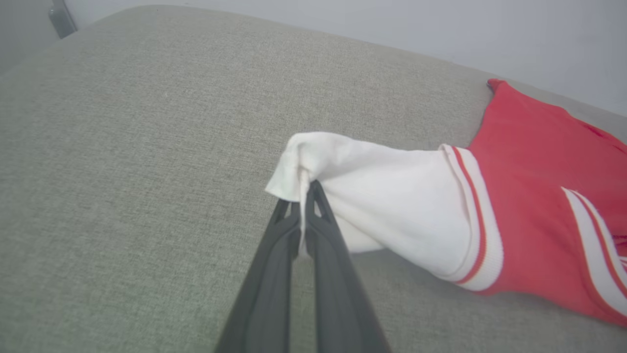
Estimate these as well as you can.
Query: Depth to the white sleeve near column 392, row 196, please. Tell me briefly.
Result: Around 111 mm.
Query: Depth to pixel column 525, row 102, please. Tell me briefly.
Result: Around 301 mm.
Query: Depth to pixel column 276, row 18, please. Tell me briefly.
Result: Around 542 mm.
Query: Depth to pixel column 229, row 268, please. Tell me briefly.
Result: Around 137 mm.
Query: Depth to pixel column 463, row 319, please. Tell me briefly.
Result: Around 140 mm.
